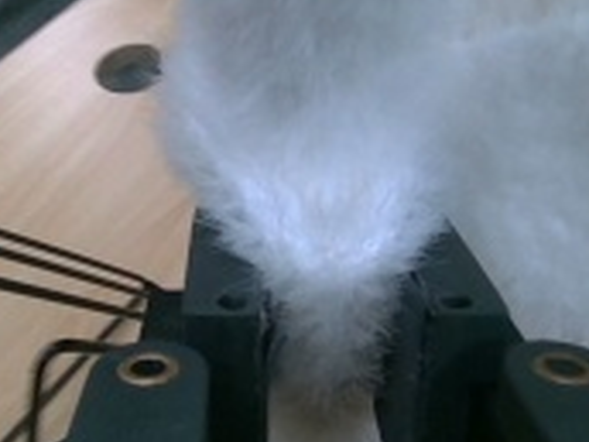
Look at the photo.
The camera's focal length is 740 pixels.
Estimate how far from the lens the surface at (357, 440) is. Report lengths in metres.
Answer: Somewhere near 0.10 m.
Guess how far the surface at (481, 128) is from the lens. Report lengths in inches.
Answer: Around 4 in.
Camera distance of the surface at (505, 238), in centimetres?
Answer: That's 12 cm.
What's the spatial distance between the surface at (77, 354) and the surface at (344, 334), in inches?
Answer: Around 12 in, point to point.
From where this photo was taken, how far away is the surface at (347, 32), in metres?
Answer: It's 0.09 m away.
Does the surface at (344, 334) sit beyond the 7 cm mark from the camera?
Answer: Yes.
